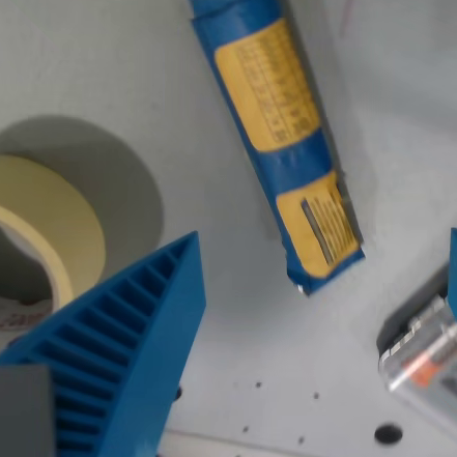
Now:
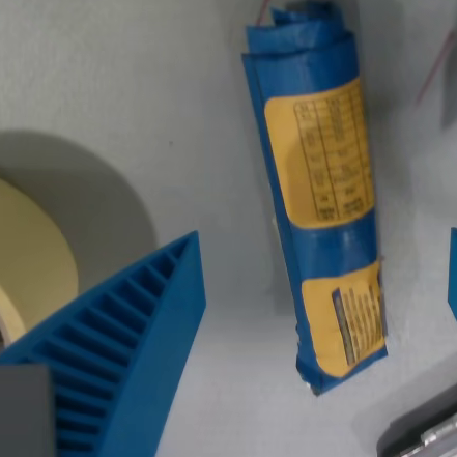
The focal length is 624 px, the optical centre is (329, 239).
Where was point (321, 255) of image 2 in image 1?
[285, 172]
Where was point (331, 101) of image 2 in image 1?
[262, 40]
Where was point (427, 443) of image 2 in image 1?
[414, 329]
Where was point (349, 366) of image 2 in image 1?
[329, 266]
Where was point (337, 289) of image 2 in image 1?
[304, 199]
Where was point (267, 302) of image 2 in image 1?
[258, 229]
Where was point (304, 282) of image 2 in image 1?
[277, 197]
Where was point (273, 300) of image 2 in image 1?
[262, 226]
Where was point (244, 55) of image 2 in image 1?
[192, 20]
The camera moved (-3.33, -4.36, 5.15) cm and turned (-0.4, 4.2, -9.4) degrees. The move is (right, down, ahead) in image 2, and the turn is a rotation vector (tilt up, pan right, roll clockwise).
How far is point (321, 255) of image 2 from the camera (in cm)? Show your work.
Same point in image 1: (285, 172)
Lens distortion: small
With the camera's turn undone = (285, 172) rotated by (0.4, -4.2, 9.4) degrees = (251, 157)
Shift in y = 157 - 255 = -98 px
Pixels from centre = 157 - 239 = -82 px
Depth = (focal length * move down - pixels from centre * move ahead) / shift = (624 * (-4.36) - (-82) * 5.15) / (-98) = (-2720.64 - (-422.3)) / (-98) = -2298.34 / (-98) = 23.5 cm
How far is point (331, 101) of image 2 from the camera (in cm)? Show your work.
Same point in image 1: (262, 40)
Lens distortion: small
With the camera's turn undone = (262, 40) rotated by (0.4, -4.2, 9.4) degrees = (250, 21)
Shift in x = 250 - 331 = -81 px
Pixels from centre = 250 - 329 = -79 px
Depth = (focal length * move right - pixels from centre * move ahead) / shift = (624 * (-3.33) - (-79) * 5.15) / (-81) = (-2077.92 - (-406.85)) / (-81) = -1671.07 / (-81) = 20.6 cm
